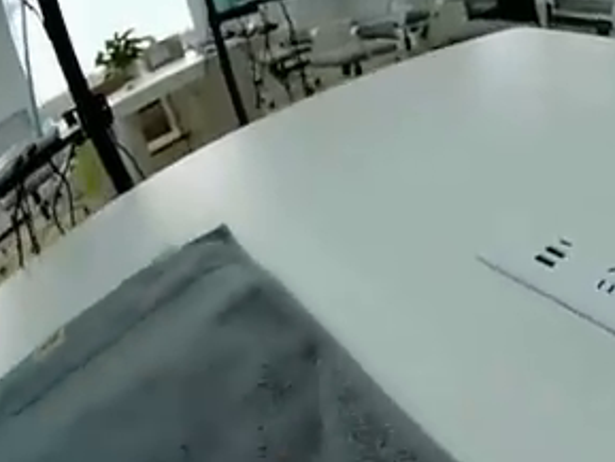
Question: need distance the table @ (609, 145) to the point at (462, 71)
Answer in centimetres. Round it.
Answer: 30 centimetres

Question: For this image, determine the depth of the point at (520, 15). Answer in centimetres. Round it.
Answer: 207 centimetres

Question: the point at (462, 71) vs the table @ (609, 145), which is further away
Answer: the point at (462, 71)

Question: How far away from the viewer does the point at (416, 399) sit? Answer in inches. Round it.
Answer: 7 inches

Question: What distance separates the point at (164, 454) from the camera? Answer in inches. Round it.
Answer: 8 inches

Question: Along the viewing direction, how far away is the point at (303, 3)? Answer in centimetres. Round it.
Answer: 426 centimetres

